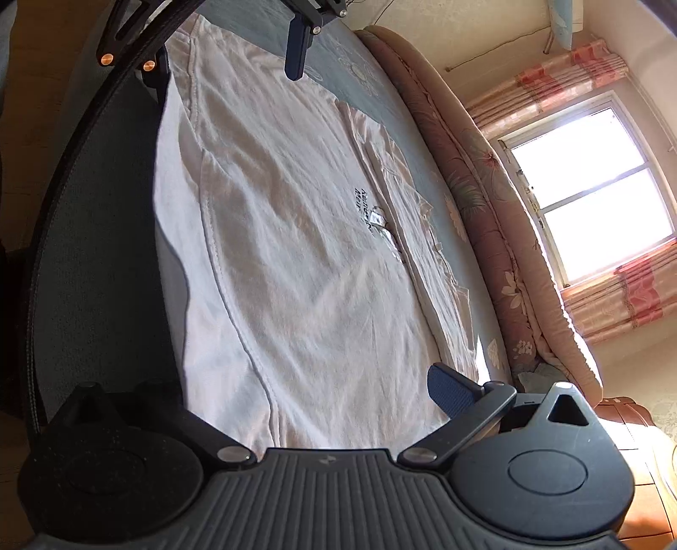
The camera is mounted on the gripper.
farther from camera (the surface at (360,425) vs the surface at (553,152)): the surface at (553,152)
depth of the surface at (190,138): 16 centimeters
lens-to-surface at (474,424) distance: 7 centimeters
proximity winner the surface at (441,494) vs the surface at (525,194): the surface at (441,494)
